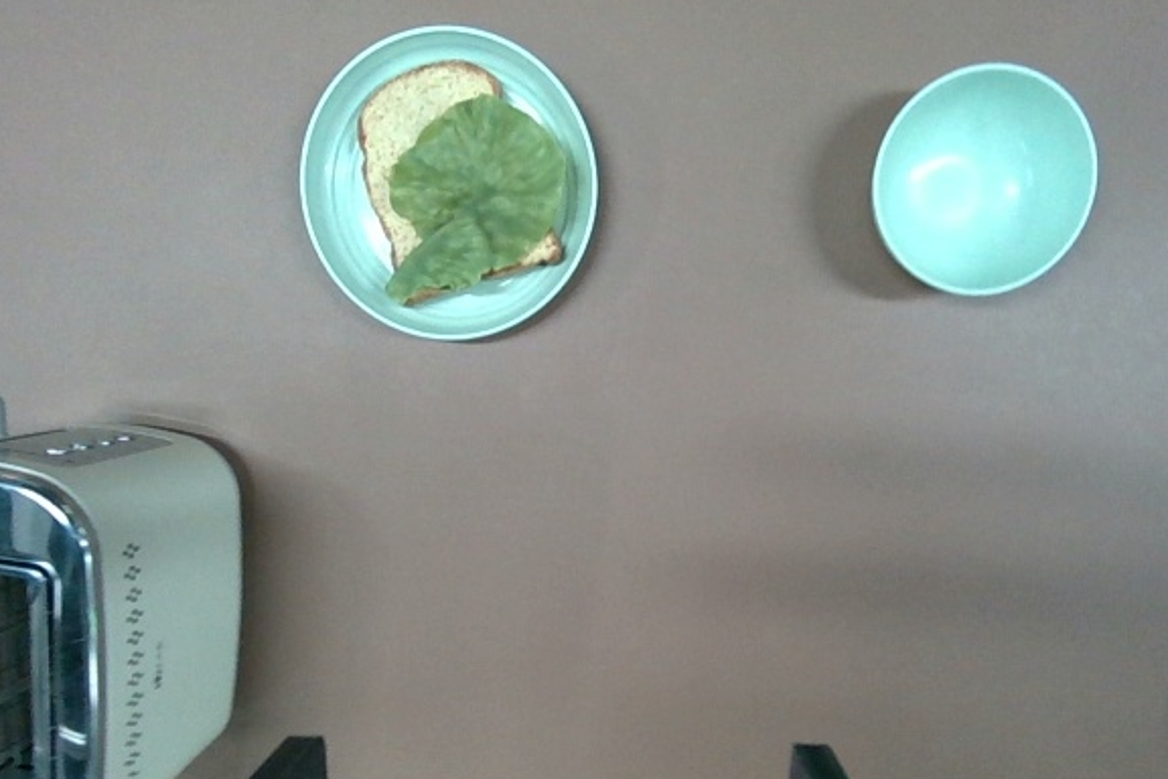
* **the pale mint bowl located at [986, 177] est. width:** 13.6 cm
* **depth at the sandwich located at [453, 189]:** 51.3 cm
